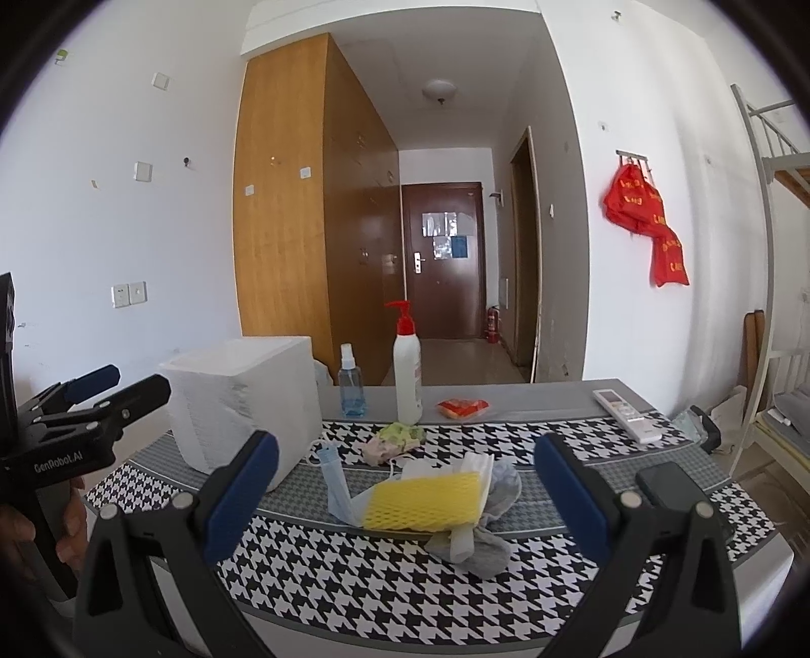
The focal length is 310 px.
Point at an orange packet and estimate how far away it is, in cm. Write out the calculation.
Location: (463, 406)
Edges: (439, 409), (486, 409)
Size in the image = 486 - 439 = 47 px
True size ≈ 8.0 cm
Distance = focal length × true size / size in the image = 310 × 8.0 / 47 = 52.8 cm
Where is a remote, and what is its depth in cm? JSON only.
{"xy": [628, 415], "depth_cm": 40.1}
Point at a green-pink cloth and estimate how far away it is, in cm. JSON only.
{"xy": [393, 441], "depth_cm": 41.4}
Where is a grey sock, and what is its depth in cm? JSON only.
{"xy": [499, 486], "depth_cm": 31.9}
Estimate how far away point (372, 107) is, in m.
2.169
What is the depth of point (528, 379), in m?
2.541
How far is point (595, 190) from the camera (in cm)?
109.5
